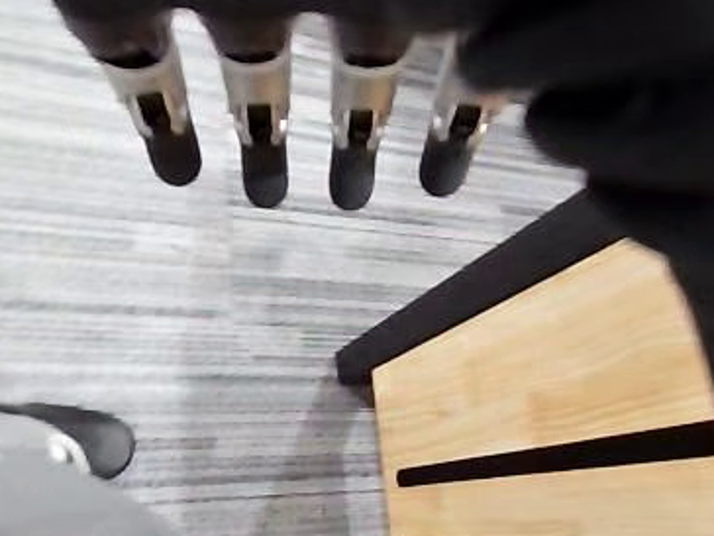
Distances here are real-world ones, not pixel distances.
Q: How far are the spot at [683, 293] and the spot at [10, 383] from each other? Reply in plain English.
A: Roughly 25.2 inches.
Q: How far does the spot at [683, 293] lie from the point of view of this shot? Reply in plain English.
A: It's about 3.0 inches away.
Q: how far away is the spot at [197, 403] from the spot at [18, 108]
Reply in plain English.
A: About 15.4 inches apart.
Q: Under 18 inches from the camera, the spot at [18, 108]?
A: no
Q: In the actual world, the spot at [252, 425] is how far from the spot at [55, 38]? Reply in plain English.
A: It's about 20.3 inches.
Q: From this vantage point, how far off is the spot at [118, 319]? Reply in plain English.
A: I'd say 25.0 inches.
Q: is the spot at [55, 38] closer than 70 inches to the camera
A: yes
